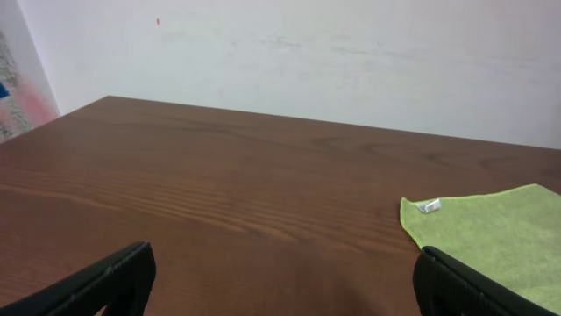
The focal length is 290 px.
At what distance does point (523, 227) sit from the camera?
35.7 centimetres

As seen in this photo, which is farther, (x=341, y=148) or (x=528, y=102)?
(x=528, y=102)

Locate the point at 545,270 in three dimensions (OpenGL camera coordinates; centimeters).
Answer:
(28.0, -11.9, -30.0)

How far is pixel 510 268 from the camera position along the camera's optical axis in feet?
0.988

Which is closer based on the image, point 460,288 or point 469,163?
point 460,288

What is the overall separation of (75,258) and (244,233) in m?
0.175

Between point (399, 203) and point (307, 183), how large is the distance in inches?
5.14

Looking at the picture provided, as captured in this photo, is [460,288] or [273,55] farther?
[273,55]

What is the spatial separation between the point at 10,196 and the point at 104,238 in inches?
6.92

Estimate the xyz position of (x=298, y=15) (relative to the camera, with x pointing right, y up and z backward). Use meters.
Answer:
(0.033, 0.294, -0.583)

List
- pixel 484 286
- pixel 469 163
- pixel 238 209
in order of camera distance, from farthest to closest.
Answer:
pixel 469 163, pixel 238 209, pixel 484 286

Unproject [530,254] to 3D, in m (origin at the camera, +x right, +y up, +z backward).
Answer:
(0.282, -0.108, -0.320)

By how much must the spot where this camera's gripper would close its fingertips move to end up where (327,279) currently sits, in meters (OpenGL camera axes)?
(0.045, -0.086, -0.187)

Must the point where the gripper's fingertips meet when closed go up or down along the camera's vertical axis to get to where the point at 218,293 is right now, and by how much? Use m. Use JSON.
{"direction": "down", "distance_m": 0.092}

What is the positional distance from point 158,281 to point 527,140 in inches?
28.56

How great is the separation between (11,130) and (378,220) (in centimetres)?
89.7

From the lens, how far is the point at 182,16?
63.5 centimetres

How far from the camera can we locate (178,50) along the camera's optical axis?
67.4 centimetres

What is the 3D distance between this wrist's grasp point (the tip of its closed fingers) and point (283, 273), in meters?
0.208

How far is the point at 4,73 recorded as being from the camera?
688 mm

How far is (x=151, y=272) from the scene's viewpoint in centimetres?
9.5

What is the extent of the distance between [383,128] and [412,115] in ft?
0.251

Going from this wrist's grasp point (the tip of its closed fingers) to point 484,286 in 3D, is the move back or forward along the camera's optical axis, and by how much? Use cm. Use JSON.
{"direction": "back", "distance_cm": 2.9}

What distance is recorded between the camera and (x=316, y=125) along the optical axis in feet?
1.972

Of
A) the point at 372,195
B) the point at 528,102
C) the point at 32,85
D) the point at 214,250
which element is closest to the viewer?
the point at 214,250

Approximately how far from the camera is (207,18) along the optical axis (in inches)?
24.64

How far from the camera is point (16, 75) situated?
71.1cm
